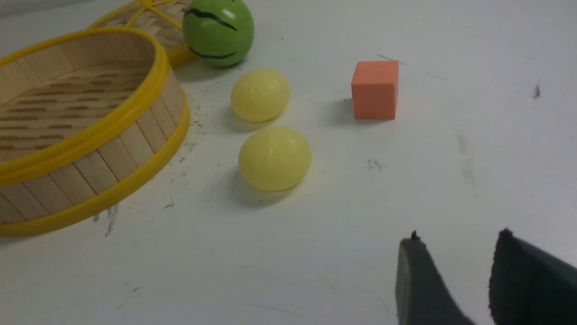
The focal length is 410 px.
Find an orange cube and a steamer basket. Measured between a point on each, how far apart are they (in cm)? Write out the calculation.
Orange cube: at (375, 77), depth ≈ 32.1 cm
Steamer basket: at (107, 156), depth ≈ 30.7 cm
Difference in the image plane ≈ 21.3 cm
Depth difference = 32.1 − 30.7 = 1.4 cm
Straight-line distance = √(difference in the image plane² + depth difference²) = √(21.3² + 1.4²) = 21.3 cm
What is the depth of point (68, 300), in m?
0.27
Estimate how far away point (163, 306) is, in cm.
25.4
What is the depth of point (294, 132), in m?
0.30
